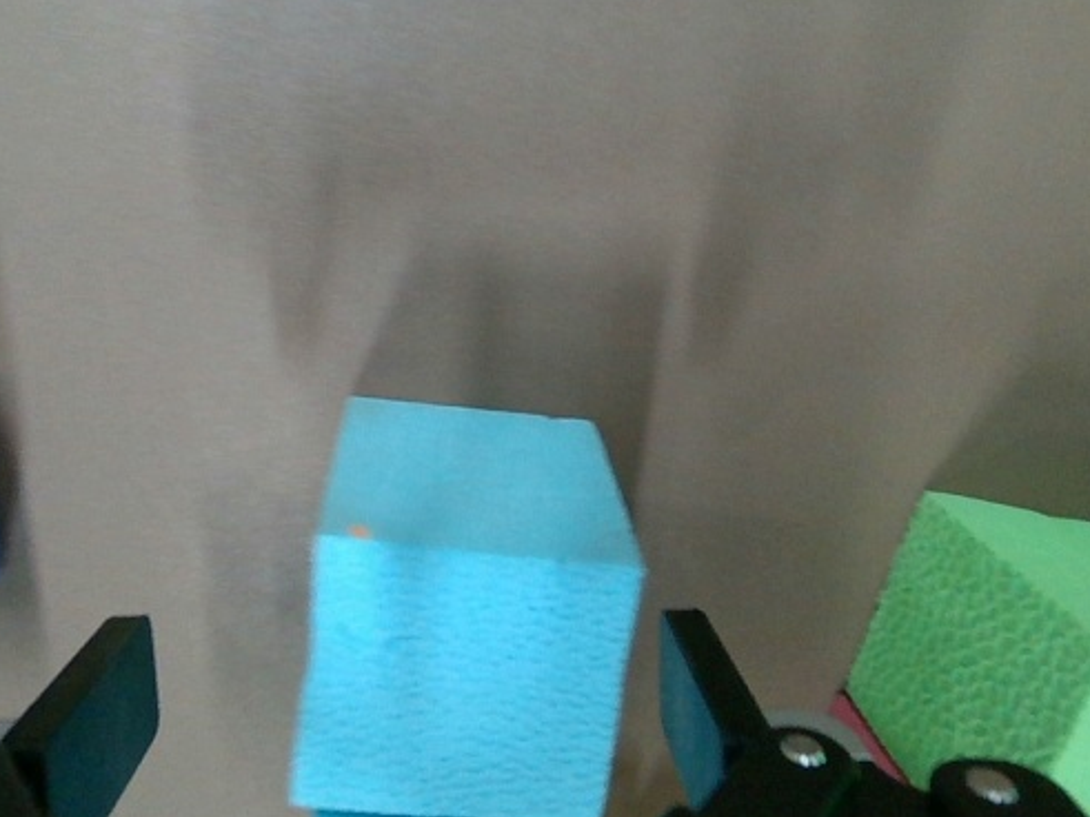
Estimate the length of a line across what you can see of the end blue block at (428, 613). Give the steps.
True size ≈ 5.3 cm
Edge pixels: (312, 602), (633, 635)
Size in pixels = √((633 - 312)² + (635 - 602)²) = 323 px
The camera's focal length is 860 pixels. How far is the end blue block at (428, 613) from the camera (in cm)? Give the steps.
Distance from the camera = focal length · true size / size in pixels = 860 · 5.3 / 323 = 14.1 cm
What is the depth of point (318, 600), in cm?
13.9
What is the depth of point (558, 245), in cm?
19.4
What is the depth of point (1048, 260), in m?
0.20
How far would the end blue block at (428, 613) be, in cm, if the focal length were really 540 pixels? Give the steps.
Distance from the camera = focal length · true size / size in pixels = 540 · 5.3 / 323 = 8.9 cm
